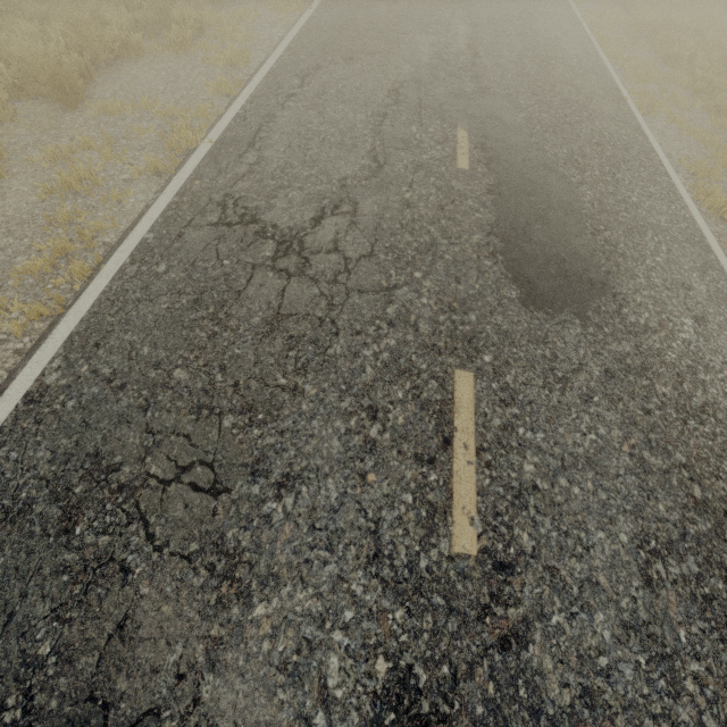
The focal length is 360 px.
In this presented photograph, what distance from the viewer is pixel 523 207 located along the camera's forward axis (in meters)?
4.88

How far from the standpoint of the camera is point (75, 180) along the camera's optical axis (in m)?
4.46

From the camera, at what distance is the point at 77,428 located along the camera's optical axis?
2777 mm

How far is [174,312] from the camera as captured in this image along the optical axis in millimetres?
3438

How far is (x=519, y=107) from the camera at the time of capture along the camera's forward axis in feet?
21.7

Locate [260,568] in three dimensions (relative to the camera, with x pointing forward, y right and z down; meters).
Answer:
(2.35, -0.66, 1.32)

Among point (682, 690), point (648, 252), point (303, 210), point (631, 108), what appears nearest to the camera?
point (682, 690)

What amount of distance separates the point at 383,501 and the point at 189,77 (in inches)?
312

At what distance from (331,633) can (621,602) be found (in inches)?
77.1

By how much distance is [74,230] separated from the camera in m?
4.18

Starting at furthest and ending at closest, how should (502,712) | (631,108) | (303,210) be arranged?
(631,108)
(303,210)
(502,712)

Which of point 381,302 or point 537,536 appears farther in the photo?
point 381,302

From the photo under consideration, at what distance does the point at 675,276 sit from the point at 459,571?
4570 mm

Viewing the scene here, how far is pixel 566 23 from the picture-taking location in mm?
10148

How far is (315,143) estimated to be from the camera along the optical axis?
5.28m

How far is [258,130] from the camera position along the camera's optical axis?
541 cm

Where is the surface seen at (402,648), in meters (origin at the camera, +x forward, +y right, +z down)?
(2.19, 0.24, 1.72)

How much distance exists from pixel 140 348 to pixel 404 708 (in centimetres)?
324

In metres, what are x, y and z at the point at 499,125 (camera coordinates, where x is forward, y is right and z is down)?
(6.11, 2.28, -4.00)

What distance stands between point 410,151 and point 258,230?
108 inches

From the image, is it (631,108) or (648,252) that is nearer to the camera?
(648,252)

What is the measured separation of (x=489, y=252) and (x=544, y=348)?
1.38 metres

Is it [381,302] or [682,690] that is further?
[381,302]
